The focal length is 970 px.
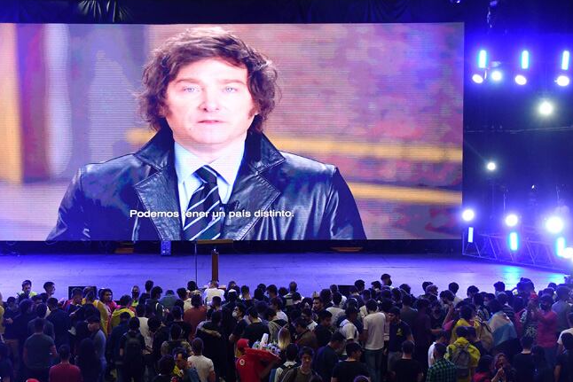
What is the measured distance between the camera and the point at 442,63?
72.3 ft

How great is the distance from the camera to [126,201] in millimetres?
21585

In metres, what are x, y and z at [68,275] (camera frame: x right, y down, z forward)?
(-4.58, 1.77, 20.05)

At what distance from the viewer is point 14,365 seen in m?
11.6

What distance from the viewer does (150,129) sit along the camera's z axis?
21.5 metres

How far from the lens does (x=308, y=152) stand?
21.8 m

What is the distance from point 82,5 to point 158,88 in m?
2.56

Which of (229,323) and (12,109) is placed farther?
(12,109)

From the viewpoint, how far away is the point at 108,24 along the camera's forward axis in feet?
70.6

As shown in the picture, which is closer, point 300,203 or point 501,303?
point 501,303

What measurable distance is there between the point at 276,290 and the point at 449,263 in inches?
374

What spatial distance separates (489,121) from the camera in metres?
24.6

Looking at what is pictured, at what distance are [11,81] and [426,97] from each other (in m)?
9.36

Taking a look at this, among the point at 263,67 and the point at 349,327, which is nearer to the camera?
the point at 349,327

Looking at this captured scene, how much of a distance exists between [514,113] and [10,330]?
16085mm

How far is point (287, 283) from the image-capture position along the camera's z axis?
62.0ft

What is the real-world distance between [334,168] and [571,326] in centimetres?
1057

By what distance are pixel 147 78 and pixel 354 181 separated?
17.1ft

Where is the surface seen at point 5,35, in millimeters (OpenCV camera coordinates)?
(-6292, -3504, 21460)

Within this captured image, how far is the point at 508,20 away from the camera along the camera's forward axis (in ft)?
77.4

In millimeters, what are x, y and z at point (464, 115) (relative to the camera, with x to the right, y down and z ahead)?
(4453, -1886, 24614)
